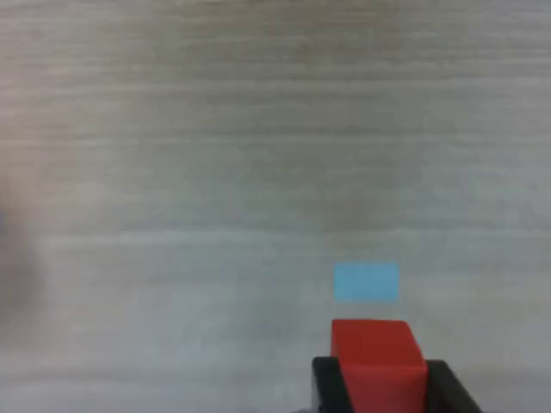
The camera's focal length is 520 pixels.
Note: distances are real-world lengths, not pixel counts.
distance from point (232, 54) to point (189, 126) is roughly 1.2 inches
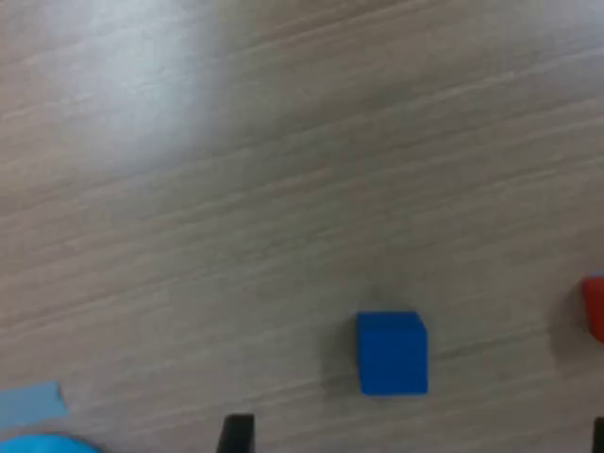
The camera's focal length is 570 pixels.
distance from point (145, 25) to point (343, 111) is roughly 3.4 inches
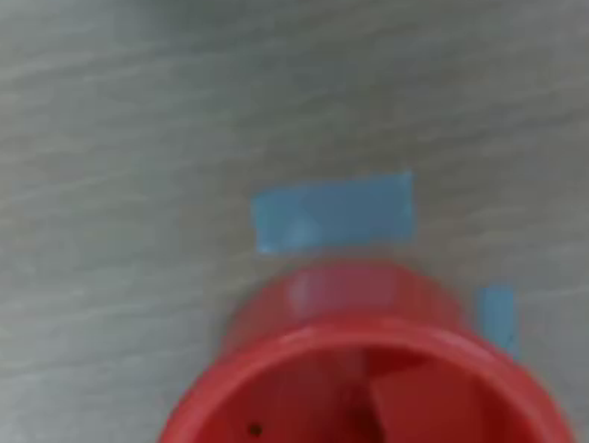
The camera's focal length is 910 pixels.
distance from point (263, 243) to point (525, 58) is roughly 3.3 inches
